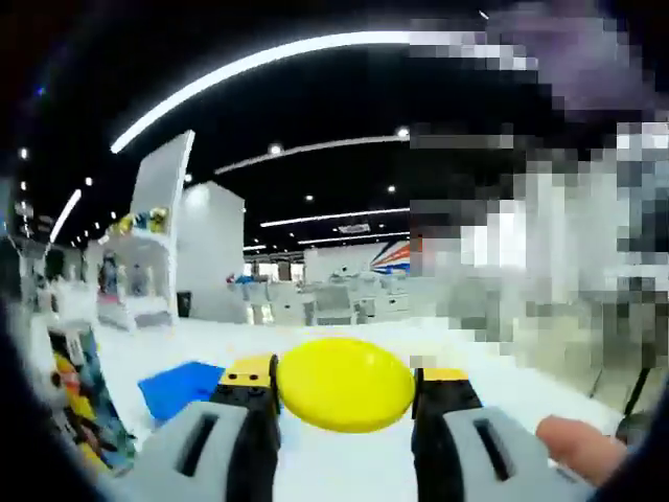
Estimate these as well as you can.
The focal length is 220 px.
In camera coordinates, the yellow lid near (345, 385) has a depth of 7.8 centimeters.
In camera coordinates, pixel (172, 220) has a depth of 105.6 centimeters.
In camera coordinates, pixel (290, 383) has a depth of 7.8 centimeters.
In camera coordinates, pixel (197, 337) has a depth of 78.9 centimeters.
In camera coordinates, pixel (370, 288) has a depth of 245.6 centimeters.
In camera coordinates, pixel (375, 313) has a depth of 234.5 centimeters.
